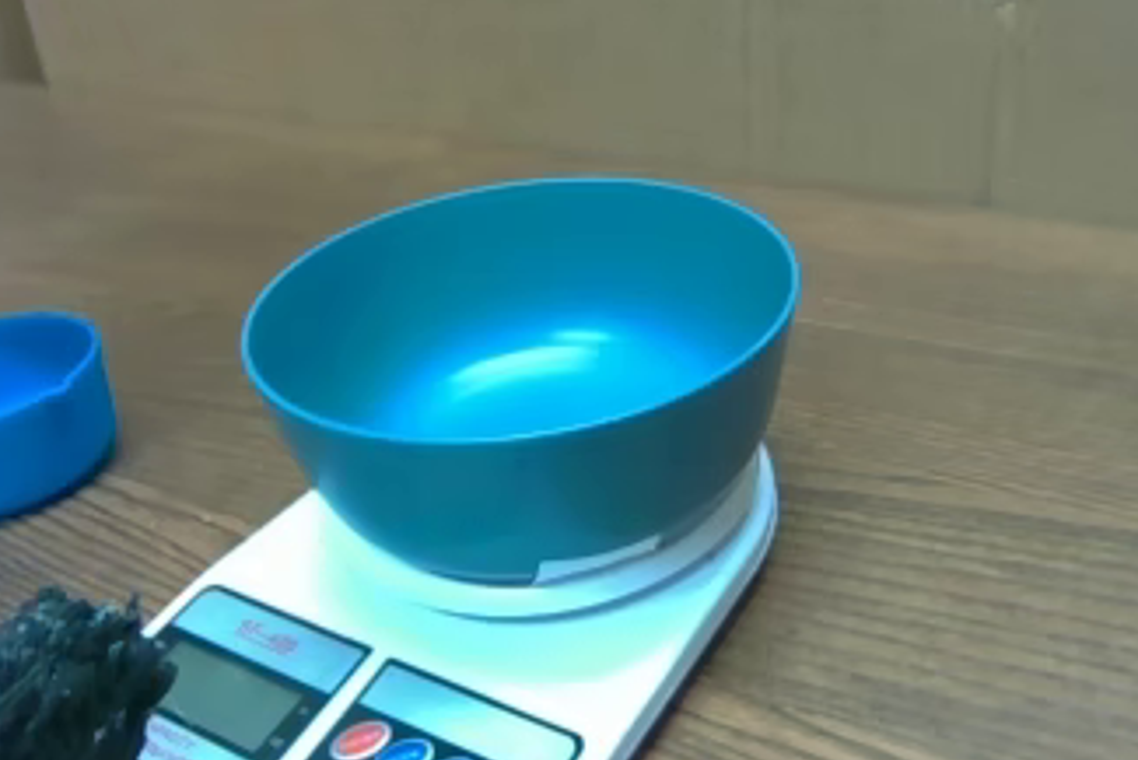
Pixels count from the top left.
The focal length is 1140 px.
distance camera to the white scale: 30.3 cm.
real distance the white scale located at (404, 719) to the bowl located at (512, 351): 14.7 cm.
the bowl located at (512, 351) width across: 14.7 cm.
